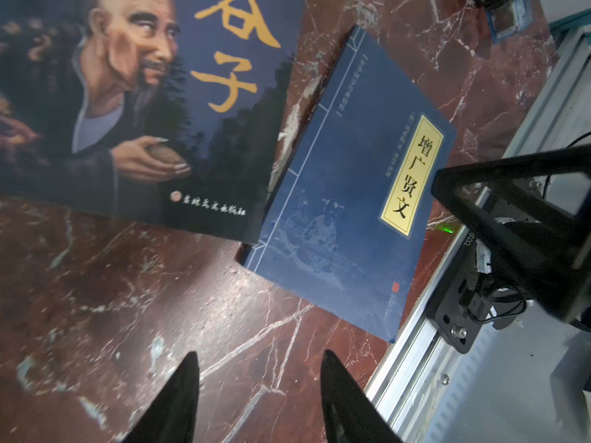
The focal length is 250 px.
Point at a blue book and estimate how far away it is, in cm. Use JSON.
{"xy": [342, 233], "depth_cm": 18.6}
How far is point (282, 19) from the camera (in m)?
0.153
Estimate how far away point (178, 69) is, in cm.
13.4
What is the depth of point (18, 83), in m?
0.110
